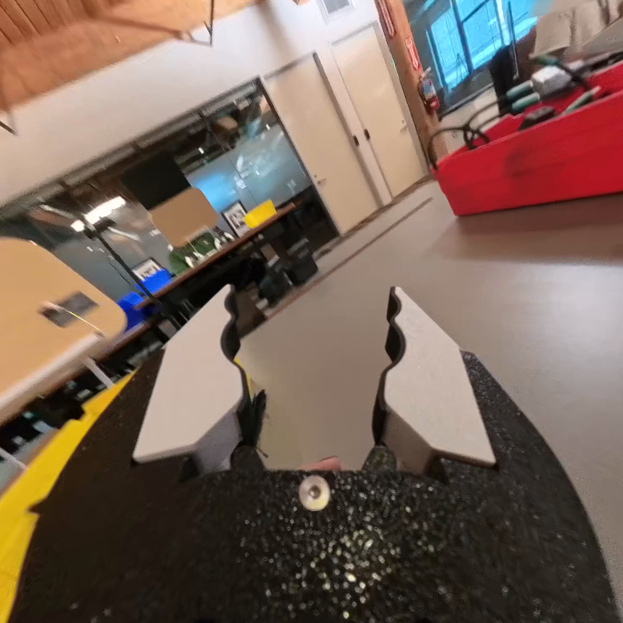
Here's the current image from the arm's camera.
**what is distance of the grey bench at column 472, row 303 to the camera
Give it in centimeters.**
27.9 cm.

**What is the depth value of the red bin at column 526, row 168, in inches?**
13.9 in.

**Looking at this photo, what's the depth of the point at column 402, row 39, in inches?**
111.0 in.

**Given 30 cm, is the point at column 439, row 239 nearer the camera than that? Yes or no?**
No.

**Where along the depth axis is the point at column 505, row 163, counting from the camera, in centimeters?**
36.6 cm.

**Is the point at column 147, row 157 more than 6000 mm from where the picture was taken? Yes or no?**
No.

